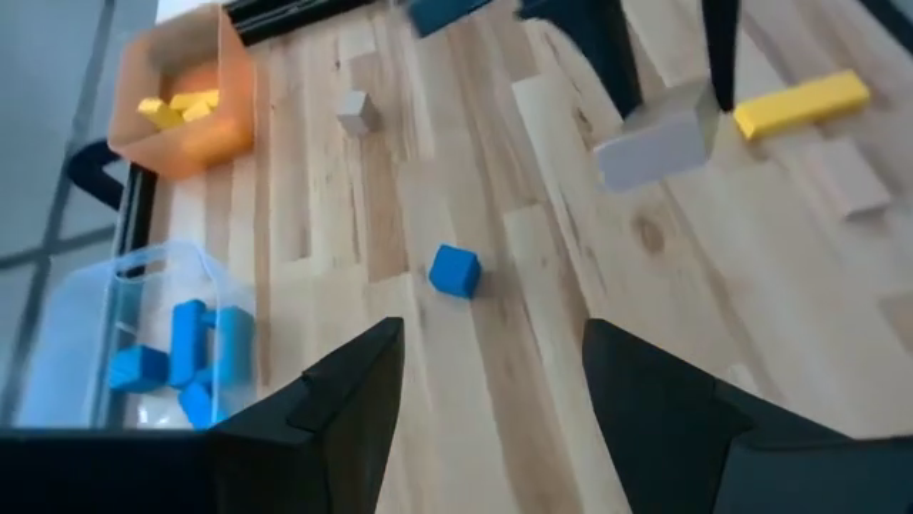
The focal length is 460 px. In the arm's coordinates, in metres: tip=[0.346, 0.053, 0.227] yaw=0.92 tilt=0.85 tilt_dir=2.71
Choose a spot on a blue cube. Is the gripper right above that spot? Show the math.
Blue cube: pixel (454, 269)
Going straight down, the gripper lands at: (560, 443)
Error right in the picture ≈ -0.069 m
Error up in the picture ≈ 0.126 m
Picture right, in the arm's axes = (cos(yaw), sin(yaw)) = (cos(0.92), sin(0.92)) = (0.606, 0.796)
Picture up, in the arm's axes = (-sin(yaw), cos(yaw)) = (-0.796, 0.606)
Move = error right × picture right + error up × picture up = -0.069 × (0.606, 0.796) + 0.126 × (-0.796, 0.606) = (-0.142, 0.021) m
Target = tip + move = (0.346, 0.053) + (-0.142, 0.021) = (0.204, 0.074) m
Distance to move = √((-0.142)² + 0.021²) = 0.144 m
Lined up (within 0.02 m)? 0.144 ≥ 0.02, so no
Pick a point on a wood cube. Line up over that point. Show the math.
Wood cube: pixel (354, 109)
Going straight down, the gripper lands at: (560, 443)
Error right in the picture ≈ -0.169 m
Error up in the picture ≈ 0.309 m
Picture right, in the arm's axes = (cos(yaw), sin(yaw)) = (cos(0.92), sin(0.92)) = (0.606, 0.796)
Picture up, in the arm's axes = (-sin(yaw), cos(yaw)) = (-0.796, 0.606)
Move = error right × picture right + error up × picture up = -0.169 × (0.606, 0.796) + 0.309 × (-0.796, 0.606) = (-0.348, 0.053) m
Target = tip + move = (0.346, 0.053) + (-0.348, 0.053) = (-0.002, 0.106) m
Distance to move = √((-0.348)² + 0.053²) = 0.352 m
Lined up to begin with (within 0.02 m)? 0.352 ≥ 0.02, so no
